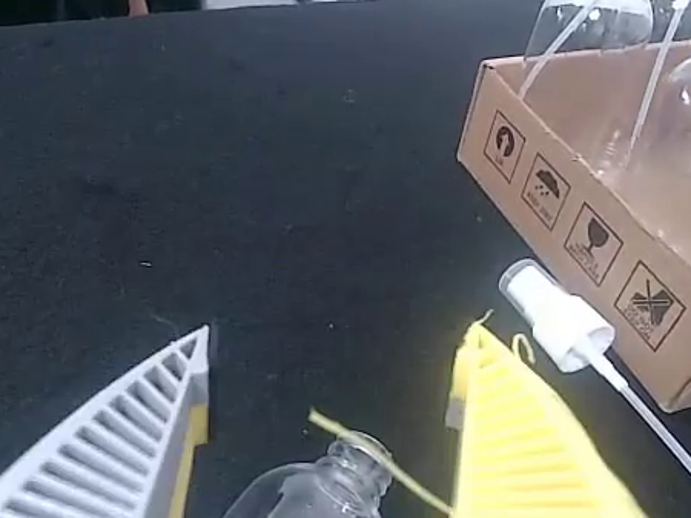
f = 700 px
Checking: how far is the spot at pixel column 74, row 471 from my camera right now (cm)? 9.0 cm
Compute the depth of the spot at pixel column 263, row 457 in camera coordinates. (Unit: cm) 23.9 cm
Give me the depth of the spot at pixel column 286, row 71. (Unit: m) 0.454 m
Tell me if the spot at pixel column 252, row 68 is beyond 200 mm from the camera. yep
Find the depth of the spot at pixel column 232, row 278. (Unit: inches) 12.0 in
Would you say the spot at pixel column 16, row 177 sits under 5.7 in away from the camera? nope
